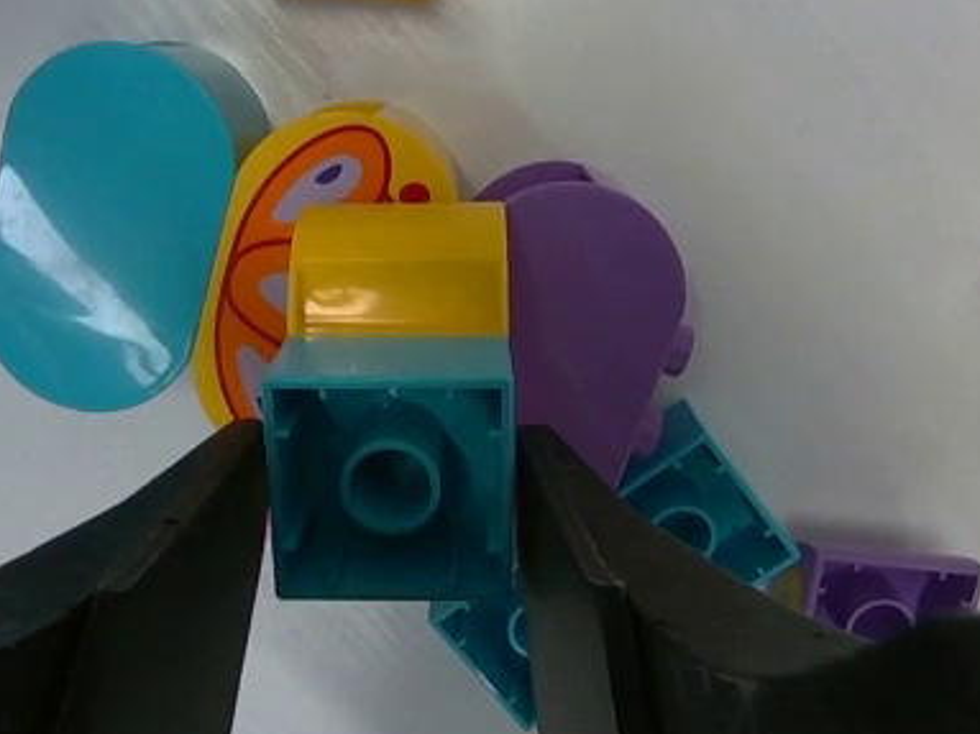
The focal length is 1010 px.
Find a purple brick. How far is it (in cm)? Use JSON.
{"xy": [868, 592], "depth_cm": 18.8}
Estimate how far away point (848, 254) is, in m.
0.192
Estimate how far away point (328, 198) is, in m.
0.162
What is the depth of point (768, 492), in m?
0.205
